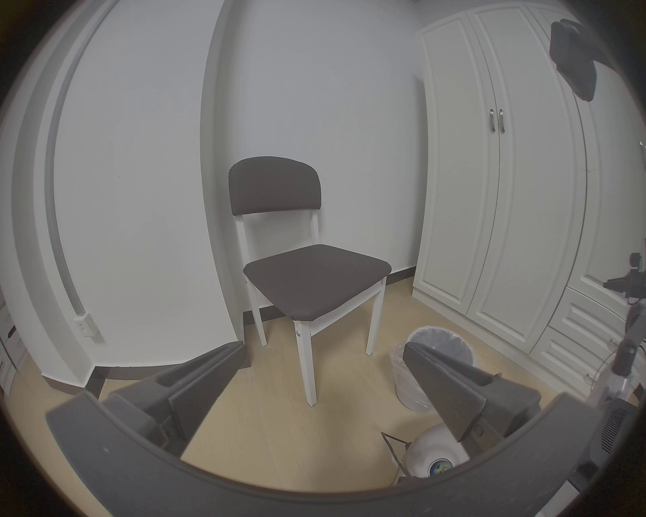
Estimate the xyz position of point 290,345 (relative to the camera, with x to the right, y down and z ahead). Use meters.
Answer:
(-0.153, 0.404, 0.764)

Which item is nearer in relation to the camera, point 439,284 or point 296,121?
point 296,121

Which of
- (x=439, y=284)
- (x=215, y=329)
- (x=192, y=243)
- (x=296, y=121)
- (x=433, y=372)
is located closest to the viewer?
(x=433, y=372)

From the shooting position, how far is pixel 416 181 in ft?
3.57

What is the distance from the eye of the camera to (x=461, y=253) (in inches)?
29.38

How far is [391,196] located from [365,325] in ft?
2.63

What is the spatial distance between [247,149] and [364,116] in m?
0.65

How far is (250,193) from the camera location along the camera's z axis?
53.3 cm

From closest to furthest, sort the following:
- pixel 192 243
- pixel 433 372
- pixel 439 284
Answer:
pixel 433 372, pixel 192 243, pixel 439 284

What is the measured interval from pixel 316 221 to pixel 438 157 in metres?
0.75

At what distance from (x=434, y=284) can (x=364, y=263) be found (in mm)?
668

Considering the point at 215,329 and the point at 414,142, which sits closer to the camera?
the point at 215,329

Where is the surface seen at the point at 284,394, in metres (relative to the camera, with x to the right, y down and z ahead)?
(-0.143, 0.495, 0.528)

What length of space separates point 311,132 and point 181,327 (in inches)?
38.52

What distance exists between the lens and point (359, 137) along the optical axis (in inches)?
31.99

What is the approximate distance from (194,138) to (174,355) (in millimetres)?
752

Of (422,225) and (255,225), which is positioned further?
(422,225)

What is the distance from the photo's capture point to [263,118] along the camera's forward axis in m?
0.60

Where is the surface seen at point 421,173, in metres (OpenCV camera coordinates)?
(0.716, -0.631, 1.081)

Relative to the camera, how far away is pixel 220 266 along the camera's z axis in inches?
21.75

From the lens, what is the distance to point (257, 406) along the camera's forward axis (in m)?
0.47

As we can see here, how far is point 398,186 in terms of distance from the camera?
40.53 inches

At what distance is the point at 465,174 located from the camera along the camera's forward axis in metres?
0.63
